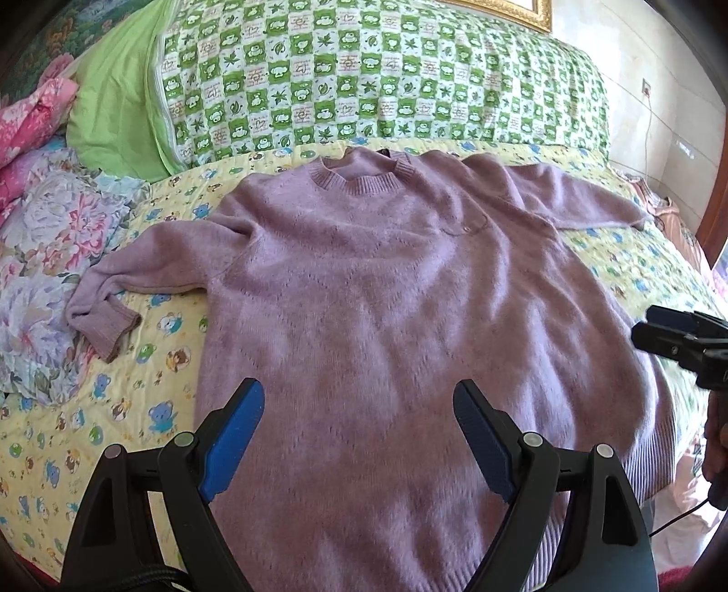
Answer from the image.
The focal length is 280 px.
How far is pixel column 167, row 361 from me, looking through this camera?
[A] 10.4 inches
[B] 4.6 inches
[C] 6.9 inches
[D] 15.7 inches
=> A
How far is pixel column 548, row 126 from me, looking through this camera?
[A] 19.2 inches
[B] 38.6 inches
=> A
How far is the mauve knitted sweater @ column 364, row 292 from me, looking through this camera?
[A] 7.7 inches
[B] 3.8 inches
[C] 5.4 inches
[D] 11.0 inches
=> D
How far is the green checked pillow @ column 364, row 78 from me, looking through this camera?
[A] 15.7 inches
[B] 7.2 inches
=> A
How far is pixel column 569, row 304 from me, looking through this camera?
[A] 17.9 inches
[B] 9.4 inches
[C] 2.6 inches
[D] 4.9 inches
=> B
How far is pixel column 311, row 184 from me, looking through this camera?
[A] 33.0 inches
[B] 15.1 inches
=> B
